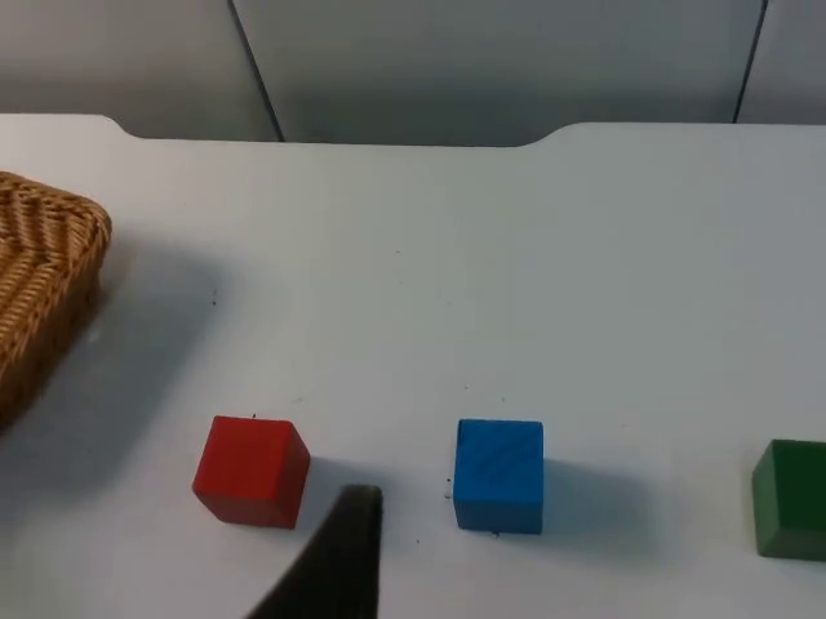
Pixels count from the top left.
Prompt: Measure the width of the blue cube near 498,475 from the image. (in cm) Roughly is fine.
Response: Approximately 5 centimetres.

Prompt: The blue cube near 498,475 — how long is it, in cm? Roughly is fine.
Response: Approximately 7 centimetres.

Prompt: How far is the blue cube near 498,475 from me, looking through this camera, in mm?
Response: Approximately 433 millimetres.

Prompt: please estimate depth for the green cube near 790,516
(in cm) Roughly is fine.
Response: Approximately 40 centimetres.

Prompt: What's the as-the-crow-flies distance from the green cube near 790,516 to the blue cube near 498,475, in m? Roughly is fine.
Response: Approximately 0.15 metres.

